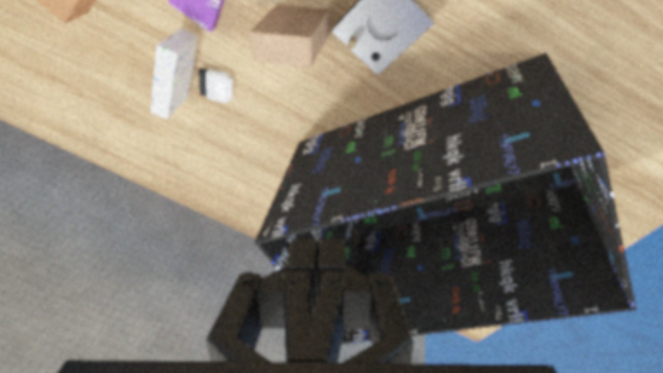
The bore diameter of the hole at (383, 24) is 2.9cm.
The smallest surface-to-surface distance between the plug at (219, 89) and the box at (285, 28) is 7.3cm.
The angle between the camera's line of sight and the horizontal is 49 deg.
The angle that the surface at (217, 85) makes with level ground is 2 deg.
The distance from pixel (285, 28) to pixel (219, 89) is 13.5cm.
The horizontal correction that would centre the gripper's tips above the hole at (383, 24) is 0.6cm.
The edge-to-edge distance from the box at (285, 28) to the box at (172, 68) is 8.3cm.
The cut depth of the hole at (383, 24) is 0.5cm.
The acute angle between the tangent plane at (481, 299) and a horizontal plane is 90 deg.
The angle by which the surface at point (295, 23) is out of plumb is 0 deg.
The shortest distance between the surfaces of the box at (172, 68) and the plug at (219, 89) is 0.8cm.
